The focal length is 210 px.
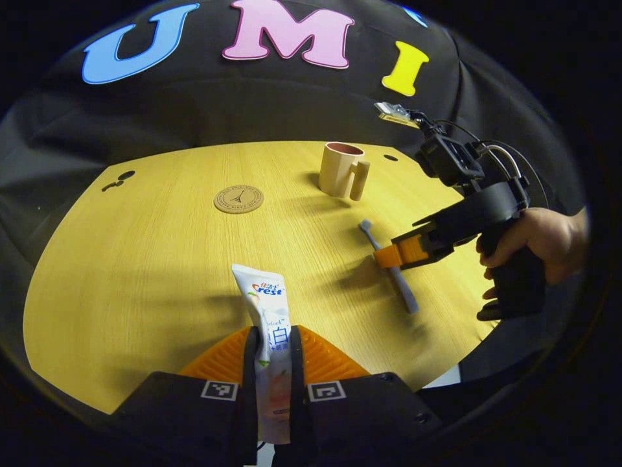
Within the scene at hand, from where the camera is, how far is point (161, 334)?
0.16m

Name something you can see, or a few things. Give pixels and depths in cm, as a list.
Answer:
- light blue toothbrush (403,290): 24.6 cm
- pale wooden counter (134,259): 21.5 cm
- white toothpaste tube (269,323): 12.4 cm
- beige cup (339,169): 35.2 cm
- round cork coaster (239,199): 34.8 cm

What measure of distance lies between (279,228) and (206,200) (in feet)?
0.51

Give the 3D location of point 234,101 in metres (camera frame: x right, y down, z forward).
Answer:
(-0.185, -0.409, 0.426)

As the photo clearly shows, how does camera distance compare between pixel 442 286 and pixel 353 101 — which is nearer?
pixel 442 286

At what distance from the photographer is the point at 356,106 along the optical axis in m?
0.54

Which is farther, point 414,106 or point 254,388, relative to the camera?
point 414,106

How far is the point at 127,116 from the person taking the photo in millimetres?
303

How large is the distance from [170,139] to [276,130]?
321 mm

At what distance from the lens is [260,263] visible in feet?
0.84

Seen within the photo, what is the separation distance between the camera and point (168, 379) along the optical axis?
0.05 metres

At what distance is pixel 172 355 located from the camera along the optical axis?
143mm

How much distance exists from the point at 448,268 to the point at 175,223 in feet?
1.52

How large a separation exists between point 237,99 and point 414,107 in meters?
0.62

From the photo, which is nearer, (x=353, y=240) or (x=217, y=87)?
(x=353, y=240)

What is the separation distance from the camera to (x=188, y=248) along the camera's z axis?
251mm

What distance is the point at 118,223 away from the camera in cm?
25.5

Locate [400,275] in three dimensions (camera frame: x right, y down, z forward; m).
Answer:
(0.125, 0.063, 0.263)
